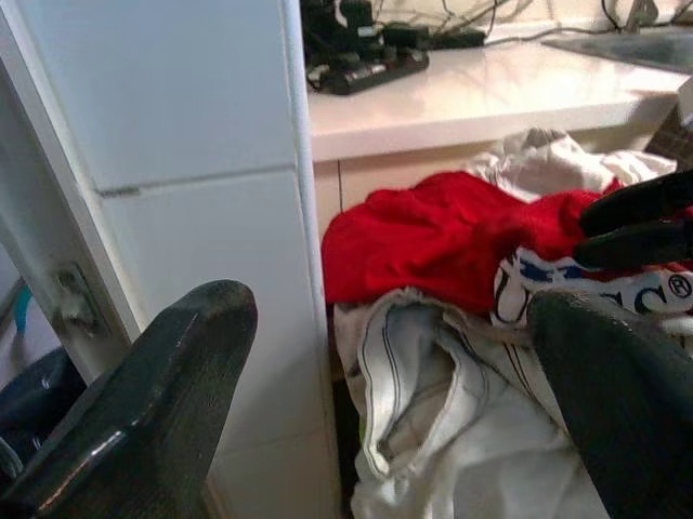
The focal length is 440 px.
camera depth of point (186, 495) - 7.0cm
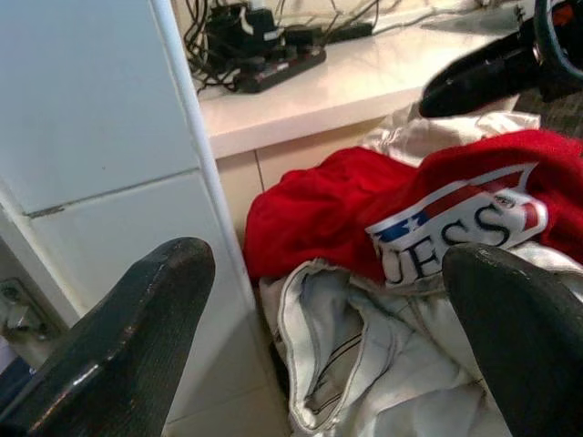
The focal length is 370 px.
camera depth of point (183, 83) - 22.4cm
